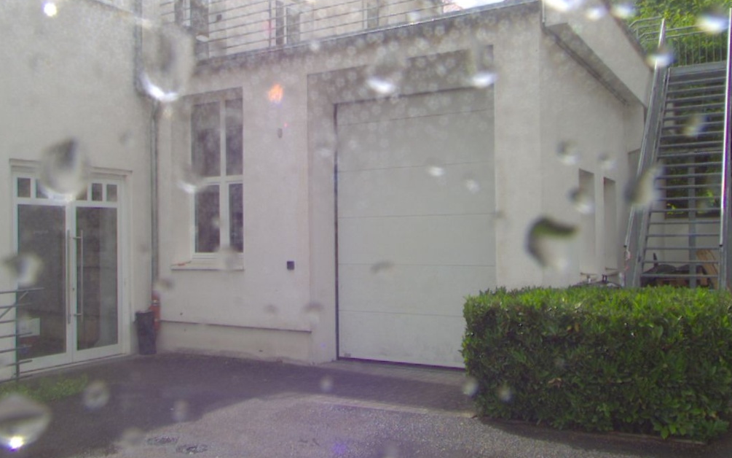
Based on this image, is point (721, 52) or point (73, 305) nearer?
point (73, 305)

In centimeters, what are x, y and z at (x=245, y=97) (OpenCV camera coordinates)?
(-168, -173, 970)

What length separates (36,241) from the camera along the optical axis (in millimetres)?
11910

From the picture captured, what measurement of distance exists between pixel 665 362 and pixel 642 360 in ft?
0.53

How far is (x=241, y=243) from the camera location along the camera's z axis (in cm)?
1006

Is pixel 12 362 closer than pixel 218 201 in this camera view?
Yes

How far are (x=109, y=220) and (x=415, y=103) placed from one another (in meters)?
5.11

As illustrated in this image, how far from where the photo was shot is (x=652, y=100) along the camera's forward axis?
42.6 feet

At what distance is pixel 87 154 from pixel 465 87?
16.7 feet

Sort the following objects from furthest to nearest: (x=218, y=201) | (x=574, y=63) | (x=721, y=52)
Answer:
(x=721, y=52), (x=218, y=201), (x=574, y=63)

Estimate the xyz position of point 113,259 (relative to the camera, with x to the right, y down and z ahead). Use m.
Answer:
(-3.82, 0.44, 10.46)

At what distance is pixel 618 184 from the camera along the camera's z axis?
1198 cm

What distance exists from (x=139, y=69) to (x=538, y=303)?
6.95 m

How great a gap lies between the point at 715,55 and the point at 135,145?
542 inches

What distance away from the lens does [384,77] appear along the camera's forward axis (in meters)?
9.37

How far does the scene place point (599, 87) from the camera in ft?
34.7

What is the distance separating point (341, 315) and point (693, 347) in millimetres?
5068

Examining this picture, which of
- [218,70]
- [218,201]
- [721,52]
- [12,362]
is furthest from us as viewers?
[721,52]

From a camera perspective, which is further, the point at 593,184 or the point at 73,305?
the point at 593,184

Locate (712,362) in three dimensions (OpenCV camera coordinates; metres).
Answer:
(2.52, 0.94, 5.52)

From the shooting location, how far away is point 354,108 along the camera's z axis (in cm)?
974

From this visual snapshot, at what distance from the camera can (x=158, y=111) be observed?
33.8 feet

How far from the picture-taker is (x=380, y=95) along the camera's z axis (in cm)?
945
